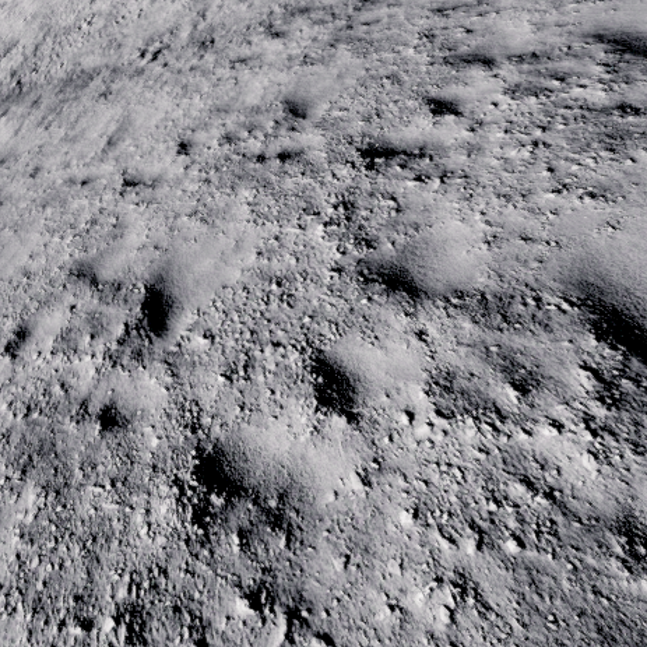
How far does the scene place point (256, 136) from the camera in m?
6.84

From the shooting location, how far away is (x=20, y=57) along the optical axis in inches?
692

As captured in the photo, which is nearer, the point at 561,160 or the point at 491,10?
the point at 561,160

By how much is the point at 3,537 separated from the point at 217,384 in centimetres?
198

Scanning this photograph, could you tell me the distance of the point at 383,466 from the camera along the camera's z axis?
2797mm

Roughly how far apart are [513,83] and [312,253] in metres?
3.29

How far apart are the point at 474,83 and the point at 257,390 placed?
190 inches

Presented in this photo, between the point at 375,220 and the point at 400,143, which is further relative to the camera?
the point at 400,143

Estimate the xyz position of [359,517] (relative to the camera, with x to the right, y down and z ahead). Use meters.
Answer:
(0.21, 1.16, 2.61)

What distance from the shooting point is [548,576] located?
2182 mm

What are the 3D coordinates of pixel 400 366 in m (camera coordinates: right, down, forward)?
(0.54, 0.32, 3.28)

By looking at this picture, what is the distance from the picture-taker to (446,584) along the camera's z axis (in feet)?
7.39

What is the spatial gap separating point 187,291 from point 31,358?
1938mm

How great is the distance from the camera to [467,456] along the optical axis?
2.70 metres

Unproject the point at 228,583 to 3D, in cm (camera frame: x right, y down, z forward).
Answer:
(-57, 154, 251)

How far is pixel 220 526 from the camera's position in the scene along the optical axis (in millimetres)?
2781

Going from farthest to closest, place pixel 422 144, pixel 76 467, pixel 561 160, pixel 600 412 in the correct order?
pixel 422 144 > pixel 561 160 > pixel 76 467 > pixel 600 412

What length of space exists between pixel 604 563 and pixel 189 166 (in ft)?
22.3

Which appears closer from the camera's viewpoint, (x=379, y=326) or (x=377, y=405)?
(x=377, y=405)

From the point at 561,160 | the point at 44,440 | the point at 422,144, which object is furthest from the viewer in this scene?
the point at 422,144

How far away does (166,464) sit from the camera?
3238mm

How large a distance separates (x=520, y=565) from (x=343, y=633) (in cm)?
96

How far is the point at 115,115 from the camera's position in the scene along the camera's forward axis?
980 cm
